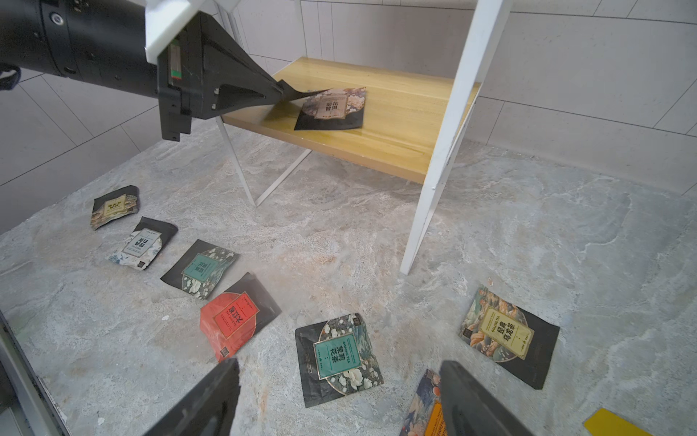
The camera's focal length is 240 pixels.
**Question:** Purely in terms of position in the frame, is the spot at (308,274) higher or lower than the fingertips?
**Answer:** higher

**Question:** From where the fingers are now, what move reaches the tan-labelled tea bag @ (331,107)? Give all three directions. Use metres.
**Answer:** left by 0.011 m, up by 0.080 m, forward by 0.275 m

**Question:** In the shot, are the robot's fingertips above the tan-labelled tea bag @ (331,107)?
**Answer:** no

